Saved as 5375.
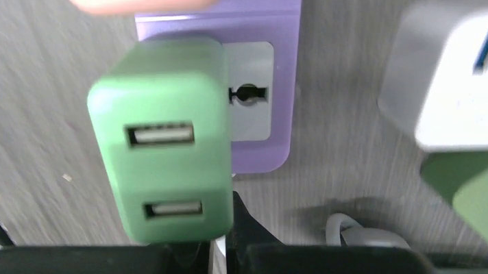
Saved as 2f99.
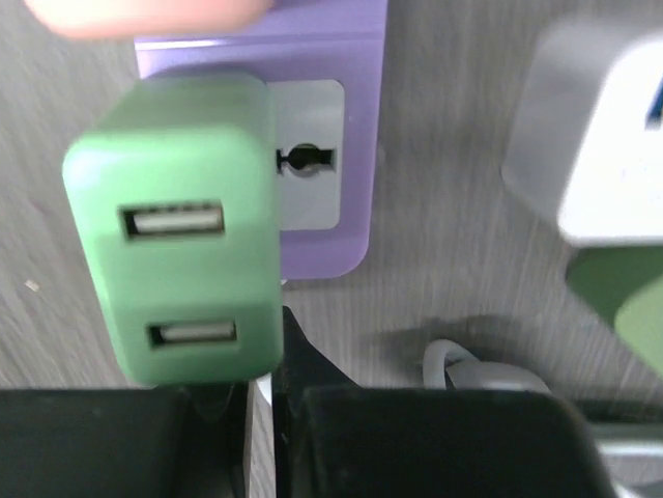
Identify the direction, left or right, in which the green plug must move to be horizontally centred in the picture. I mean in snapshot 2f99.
Right
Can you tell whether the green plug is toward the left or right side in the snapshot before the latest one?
Left
